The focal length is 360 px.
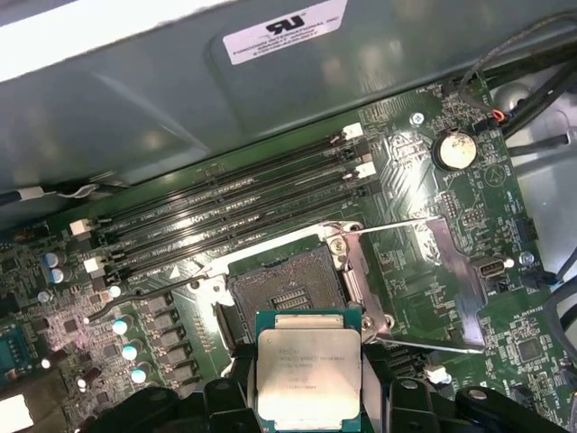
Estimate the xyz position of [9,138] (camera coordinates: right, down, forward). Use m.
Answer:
(-0.075, -0.022, 0.095)

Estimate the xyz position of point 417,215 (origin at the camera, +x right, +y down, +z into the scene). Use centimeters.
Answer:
(7.3, -0.3, 20.1)

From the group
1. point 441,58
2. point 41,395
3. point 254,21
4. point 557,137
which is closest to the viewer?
point 254,21

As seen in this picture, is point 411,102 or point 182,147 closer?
point 182,147

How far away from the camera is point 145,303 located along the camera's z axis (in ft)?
0.66

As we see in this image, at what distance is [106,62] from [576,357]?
0.855 ft

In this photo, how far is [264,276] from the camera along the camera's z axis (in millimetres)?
198

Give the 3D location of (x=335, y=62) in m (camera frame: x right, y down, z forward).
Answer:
(0.016, -0.054, 0.121)

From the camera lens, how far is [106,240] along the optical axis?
0.627 ft

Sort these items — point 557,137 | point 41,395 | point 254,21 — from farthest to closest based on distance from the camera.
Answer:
point 557,137
point 41,395
point 254,21

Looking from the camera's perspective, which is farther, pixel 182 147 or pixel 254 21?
pixel 182 147

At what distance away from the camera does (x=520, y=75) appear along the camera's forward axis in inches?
8.38

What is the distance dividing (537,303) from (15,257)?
30.1 cm

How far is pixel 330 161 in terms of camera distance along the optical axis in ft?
0.64

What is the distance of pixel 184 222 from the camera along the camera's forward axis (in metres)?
0.20

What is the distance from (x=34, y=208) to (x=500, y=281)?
0.25 meters

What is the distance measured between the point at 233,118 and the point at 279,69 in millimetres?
40

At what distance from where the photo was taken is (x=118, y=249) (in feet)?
0.64

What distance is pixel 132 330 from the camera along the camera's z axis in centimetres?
20.2

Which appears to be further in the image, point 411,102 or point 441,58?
point 411,102

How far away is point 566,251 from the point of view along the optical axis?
0.22m

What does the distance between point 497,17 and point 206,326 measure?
19.7 centimetres

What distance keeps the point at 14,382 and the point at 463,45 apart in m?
0.28
